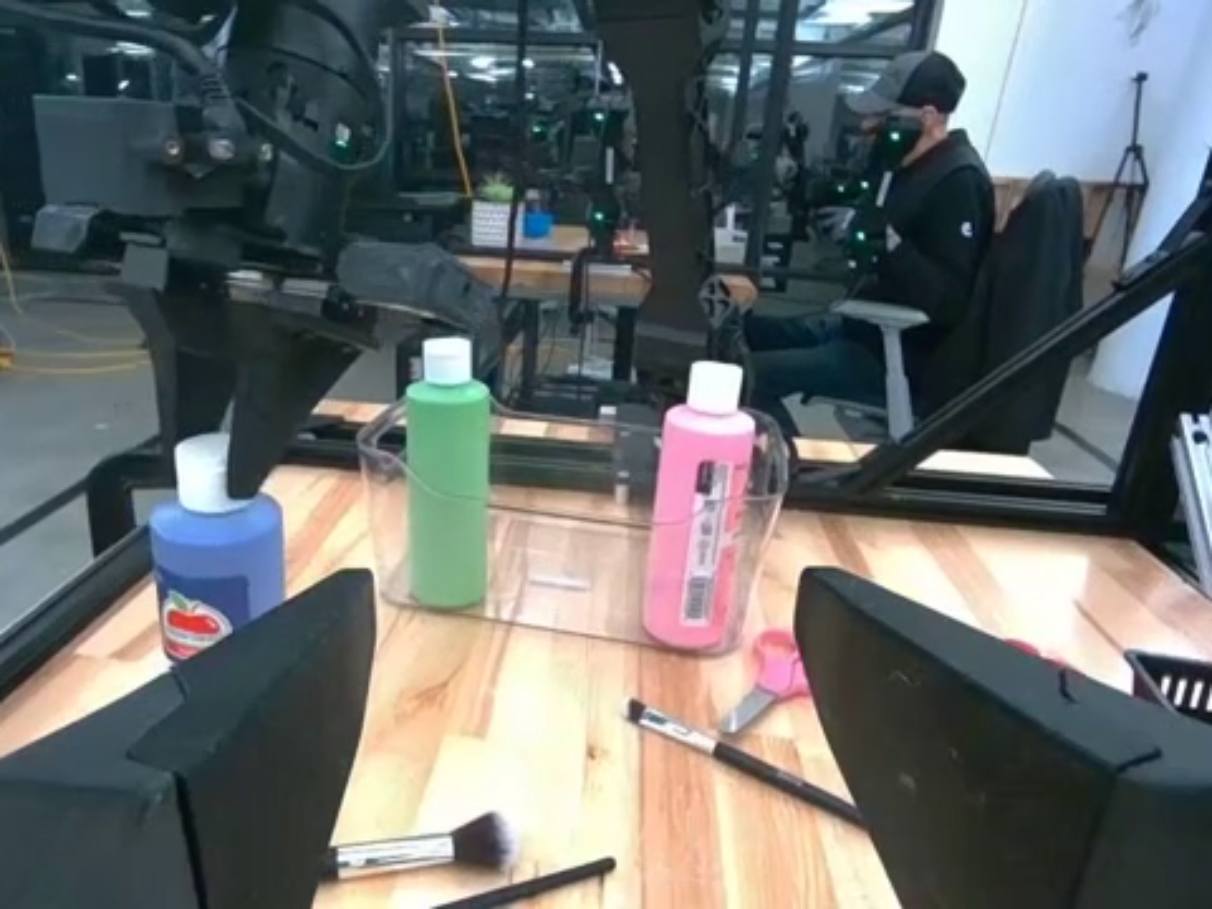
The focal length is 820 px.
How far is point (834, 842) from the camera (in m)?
0.35
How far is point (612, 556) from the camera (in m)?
0.48
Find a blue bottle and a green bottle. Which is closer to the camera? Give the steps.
Blue bottle: pixel (213, 531), depth ≈ 31.3 cm
Green bottle: pixel (450, 400), depth ≈ 46.1 cm
Compare the depths: 31.3 < 46.1
Closer: blue bottle
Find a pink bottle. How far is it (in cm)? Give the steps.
Location: (708, 433)
Edges: (684, 648), (717, 365)
Size in the image = √((717 − 684)² + (648 − 365)²) = 285 px
True size ≈ 16.6 cm
Distance = focal length × true size ÷ size in the image = 820 × 16.6 ÷ 285 = 47.8 cm
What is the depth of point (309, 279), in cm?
28.6
